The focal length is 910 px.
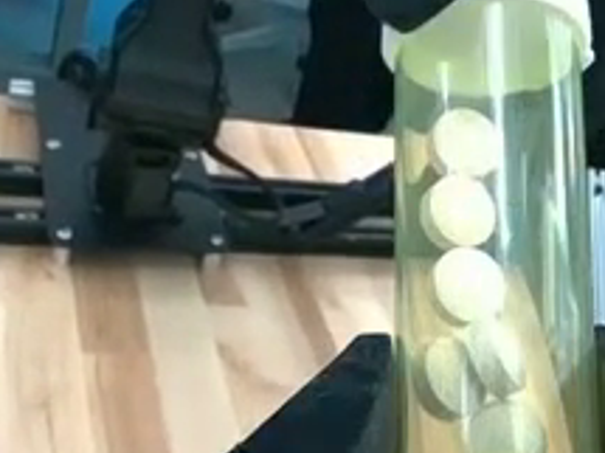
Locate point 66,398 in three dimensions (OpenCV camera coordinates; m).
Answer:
(-0.139, 0.102, 0.560)

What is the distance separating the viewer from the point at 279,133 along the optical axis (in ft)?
2.86

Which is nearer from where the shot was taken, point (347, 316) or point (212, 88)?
point (212, 88)

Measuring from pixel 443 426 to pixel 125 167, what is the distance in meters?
0.58

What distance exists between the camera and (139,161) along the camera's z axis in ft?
2.13

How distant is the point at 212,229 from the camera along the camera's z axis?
0.69 meters

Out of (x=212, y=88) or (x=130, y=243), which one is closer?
(x=212, y=88)

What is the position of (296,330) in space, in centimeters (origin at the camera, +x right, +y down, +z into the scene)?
(-0.2, 7.5, 66.3)

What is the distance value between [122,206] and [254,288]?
11.2 centimetres

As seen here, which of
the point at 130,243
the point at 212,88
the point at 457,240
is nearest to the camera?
the point at 457,240

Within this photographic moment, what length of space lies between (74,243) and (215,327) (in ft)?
0.37

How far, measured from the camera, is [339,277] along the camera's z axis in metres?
0.72

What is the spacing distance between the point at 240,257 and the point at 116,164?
12.0 cm

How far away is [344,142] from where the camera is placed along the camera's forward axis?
2.950 ft

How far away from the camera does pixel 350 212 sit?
2.388 ft

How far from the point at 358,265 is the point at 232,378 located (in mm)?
179

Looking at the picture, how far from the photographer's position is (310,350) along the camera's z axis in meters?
0.65

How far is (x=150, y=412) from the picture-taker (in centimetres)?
56.8

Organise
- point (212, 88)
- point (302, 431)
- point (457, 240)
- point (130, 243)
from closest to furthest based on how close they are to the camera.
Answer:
point (302, 431), point (457, 240), point (212, 88), point (130, 243)

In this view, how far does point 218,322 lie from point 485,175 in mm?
559

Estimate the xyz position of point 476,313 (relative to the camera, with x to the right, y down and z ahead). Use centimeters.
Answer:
(1.9, 0.9, 9.5)

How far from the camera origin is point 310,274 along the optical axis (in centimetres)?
71.8
